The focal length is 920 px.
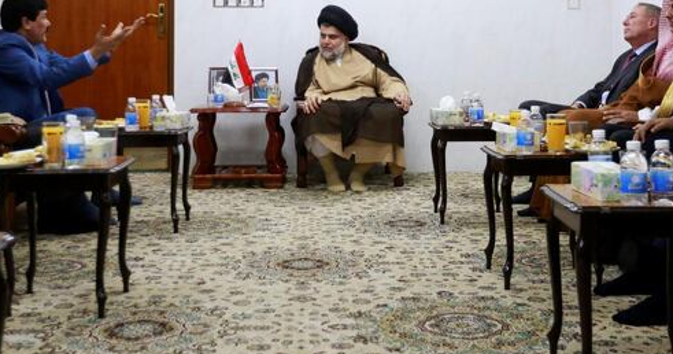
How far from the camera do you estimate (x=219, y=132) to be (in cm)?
709

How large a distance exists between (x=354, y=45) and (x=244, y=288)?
11.2 feet

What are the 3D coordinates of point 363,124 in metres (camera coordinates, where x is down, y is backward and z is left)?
(-0.36, -6.31, -0.19)

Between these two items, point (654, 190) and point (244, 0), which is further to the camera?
point (244, 0)

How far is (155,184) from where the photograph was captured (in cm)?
645

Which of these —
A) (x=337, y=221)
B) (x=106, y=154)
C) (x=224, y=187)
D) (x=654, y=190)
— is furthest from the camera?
(x=224, y=187)

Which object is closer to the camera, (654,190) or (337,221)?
(654,190)

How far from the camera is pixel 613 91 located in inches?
213

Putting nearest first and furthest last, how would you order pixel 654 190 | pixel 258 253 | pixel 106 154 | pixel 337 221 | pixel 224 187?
1. pixel 654 190
2. pixel 106 154
3. pixel 258 253
4. pixel 337 221
5. pixel 224 187

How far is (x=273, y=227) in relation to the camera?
4.99 m

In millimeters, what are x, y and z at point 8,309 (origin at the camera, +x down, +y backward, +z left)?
(467, -3249, 1159)

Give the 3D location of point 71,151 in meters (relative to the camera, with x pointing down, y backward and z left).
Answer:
(-0.09, -3.31, 0.96)

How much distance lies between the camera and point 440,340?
3.00 metres

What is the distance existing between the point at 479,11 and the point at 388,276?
3801mm

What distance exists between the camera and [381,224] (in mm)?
5078

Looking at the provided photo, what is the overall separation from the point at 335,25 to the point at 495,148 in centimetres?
274

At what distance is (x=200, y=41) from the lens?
23.1 ft

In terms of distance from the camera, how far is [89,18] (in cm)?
703

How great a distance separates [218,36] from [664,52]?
3.46 metres

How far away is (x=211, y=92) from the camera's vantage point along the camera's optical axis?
6892 mm

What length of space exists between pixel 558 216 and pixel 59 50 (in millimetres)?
5315

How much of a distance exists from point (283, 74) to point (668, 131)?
3611 mm
